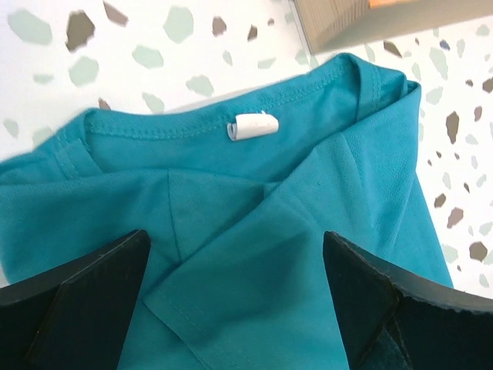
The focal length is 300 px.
### Looking at this picture, how long is the white label near (252, 125), in m? Format: JSON
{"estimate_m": 0.03}

### Estimate how far the white label near (252, 125) lies from the teal t-shirt near (235, 213) in the physical scene. [m] Format: JSON
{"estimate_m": 0.05}

### Quick one: is the white label near (252, 125) under 0.028 meters wide? Format: JSON
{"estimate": true}

